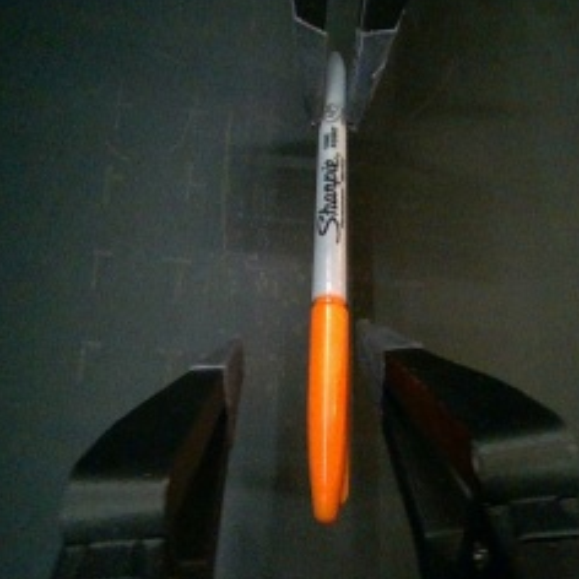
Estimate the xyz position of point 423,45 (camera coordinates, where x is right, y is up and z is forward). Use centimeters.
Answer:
(9.4, 12.8, 26.5)

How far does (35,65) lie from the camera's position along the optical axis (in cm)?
26.2

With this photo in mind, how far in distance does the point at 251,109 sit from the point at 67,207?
127 mm

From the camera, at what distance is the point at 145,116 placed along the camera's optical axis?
25.4cm

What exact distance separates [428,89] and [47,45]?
0.868 feet

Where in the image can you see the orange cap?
(334, 410)

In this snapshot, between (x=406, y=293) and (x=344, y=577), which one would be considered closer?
(x=344, y=577)

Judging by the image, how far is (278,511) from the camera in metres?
0.207

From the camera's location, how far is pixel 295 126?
0.253 meters

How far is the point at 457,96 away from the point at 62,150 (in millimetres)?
264

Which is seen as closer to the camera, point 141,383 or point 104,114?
point 141,383

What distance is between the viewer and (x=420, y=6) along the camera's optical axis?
0.893ft

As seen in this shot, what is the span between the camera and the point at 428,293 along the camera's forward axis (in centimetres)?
23.0

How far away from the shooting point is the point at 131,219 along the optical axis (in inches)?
9.44

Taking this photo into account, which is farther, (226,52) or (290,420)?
(226,52)

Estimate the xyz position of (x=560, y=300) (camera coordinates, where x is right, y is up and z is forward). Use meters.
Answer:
(0.164, -0.005, 0.229)

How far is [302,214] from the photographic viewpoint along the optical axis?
24.0cm

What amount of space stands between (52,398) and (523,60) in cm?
34.6
